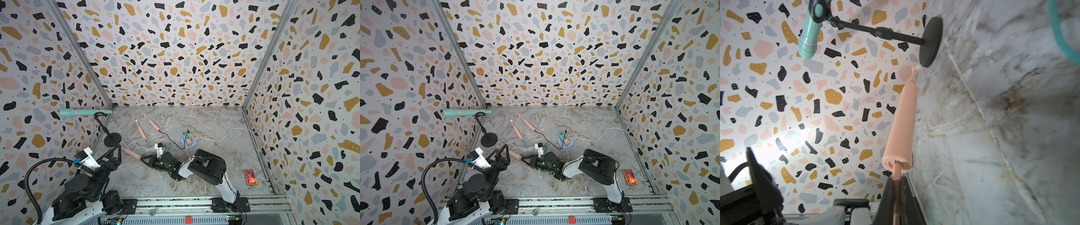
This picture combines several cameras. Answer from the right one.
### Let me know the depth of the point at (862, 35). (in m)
Approximately 0.462 m

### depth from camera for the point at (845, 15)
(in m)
Approximately 0.444 m

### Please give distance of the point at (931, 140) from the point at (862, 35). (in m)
Approximately 0.421 m

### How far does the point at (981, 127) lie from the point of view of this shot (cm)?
Approximately 15.6 cm

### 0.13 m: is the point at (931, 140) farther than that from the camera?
Yes

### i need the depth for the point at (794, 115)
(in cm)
Approximately 47.6 cm

